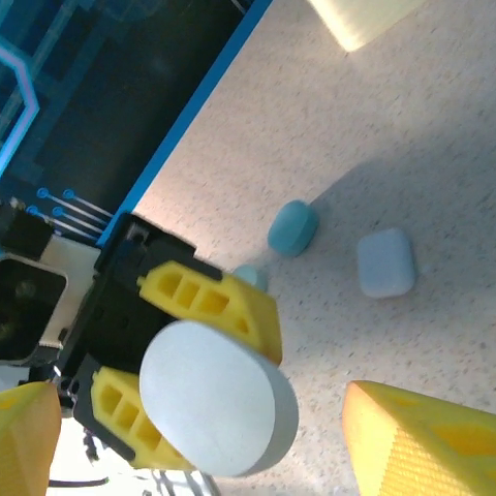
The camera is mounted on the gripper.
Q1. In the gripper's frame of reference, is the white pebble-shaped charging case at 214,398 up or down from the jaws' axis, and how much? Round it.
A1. 3 centimetres down.

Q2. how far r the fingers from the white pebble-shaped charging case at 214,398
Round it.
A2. Roughly 4 centimetres.

